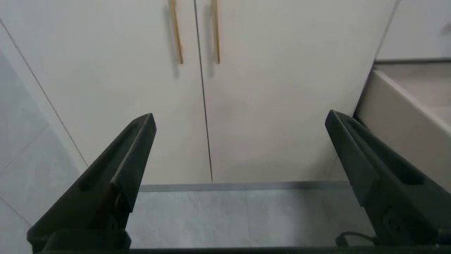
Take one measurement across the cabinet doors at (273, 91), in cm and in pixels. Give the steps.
Actual size ≈ 40.2 cm
Edge pixels: (204, 91), (361, 91)
Size in the image = 361 - 204 = 157 px
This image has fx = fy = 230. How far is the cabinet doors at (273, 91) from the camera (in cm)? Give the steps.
Depth = focal length * actual size / size in the image = 230 * 40.2 / 157 = 58.9 cm
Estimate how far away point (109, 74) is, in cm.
54.9
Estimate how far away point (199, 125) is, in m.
0.654
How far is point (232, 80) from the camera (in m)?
0.567
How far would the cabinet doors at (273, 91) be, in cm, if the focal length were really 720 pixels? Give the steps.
Depth = focal length * actual size / size in the image = 720 * 40.2 / 157 = 184.4 cm
